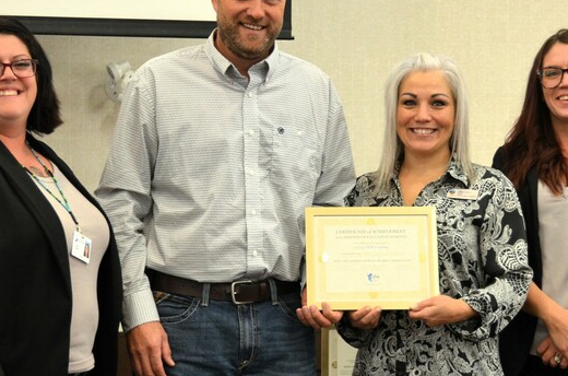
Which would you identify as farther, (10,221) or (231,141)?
(231,141)

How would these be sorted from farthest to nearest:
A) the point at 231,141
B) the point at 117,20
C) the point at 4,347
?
1. the point at 117,20
2. the point at 231,141
3. the point at 4,347

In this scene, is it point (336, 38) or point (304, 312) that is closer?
point (304, 312)

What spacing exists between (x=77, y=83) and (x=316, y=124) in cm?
145

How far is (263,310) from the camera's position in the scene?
2.31 m

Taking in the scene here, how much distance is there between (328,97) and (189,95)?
1.24 feet

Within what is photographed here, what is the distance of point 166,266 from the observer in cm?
231

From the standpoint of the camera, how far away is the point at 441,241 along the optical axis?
2.31m

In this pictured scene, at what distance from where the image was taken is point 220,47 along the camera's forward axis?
2.40 m

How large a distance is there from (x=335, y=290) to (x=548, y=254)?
660 mm

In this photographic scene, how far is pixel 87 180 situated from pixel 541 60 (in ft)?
5.92

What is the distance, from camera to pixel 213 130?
2.34m

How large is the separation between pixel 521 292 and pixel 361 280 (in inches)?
14.9

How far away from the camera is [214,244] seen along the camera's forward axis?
2.29 meters

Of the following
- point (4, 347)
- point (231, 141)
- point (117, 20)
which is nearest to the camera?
point (4, 347)

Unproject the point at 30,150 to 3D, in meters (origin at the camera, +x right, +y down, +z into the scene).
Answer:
(-0.59, -0.09, 2.24)

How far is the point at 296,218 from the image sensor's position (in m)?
2.39

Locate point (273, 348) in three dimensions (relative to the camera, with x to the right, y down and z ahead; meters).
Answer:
(-0.02, 0.38, 2.31)

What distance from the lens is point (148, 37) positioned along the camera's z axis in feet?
11.5

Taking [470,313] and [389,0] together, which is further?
[389,0]

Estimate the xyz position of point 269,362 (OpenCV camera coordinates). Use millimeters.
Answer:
(-35, 418, 2322)

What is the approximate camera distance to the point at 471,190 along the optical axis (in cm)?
232

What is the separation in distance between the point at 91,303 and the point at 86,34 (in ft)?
4.52
